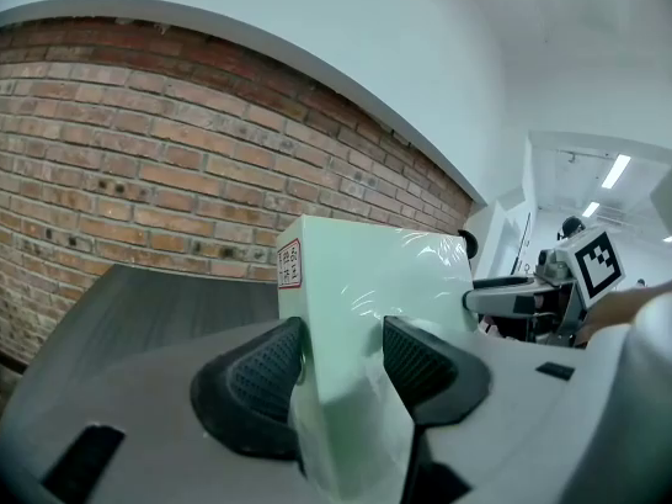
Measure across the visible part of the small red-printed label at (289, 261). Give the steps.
True size ≈ 2.7 cm
Opposite edges: (289, 243), (289, 287)
Apparent size = 287 - 243 = 44 px
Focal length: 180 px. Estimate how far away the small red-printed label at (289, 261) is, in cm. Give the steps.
Depth = focal length · true size / apparent size = 180 · 2.7 / 44 = 11.0 cm
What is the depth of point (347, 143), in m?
0.637
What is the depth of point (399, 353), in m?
0.078
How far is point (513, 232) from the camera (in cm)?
198.3
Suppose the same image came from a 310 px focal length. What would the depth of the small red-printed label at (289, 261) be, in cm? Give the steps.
Depth = focal length · true size / apparent size = 310 · 2.7 / 44 = 19.0 cm
